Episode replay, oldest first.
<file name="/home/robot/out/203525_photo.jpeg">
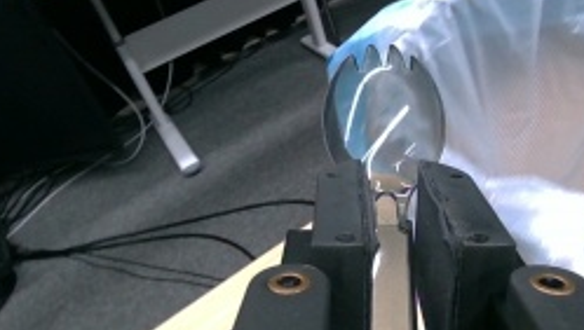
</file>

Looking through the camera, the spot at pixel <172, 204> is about 1.74 metres away.
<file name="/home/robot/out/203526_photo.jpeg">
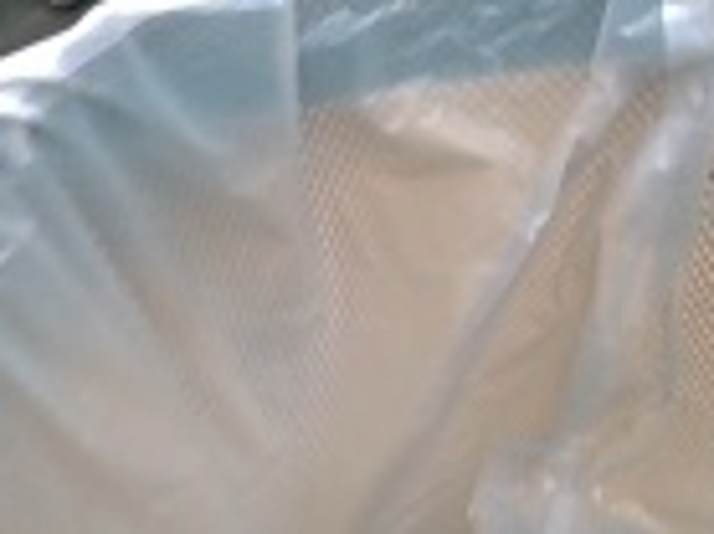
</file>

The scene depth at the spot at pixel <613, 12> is 0.25 metres.
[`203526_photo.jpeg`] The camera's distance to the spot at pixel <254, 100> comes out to 0.24 metres.
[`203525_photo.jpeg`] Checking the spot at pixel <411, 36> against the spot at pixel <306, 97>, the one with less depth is the spot at pixel <411, 36>.
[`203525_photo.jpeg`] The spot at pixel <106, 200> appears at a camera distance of 1.87 metres.
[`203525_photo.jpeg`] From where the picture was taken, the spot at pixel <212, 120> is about 2.07 metres away.
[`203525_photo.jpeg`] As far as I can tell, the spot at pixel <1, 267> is 1.59 metres from the camera.
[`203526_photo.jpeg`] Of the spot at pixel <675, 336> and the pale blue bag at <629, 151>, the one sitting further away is the spot at pixel <675, 336>.
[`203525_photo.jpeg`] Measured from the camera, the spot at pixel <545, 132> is 0.32 metres away.
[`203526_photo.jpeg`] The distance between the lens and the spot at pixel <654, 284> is 0.29 metres.
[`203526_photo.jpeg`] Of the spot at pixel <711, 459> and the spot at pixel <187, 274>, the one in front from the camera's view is the spot at pixel <187, 274>.
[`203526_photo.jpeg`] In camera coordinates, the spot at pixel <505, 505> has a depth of 0.35 metres.
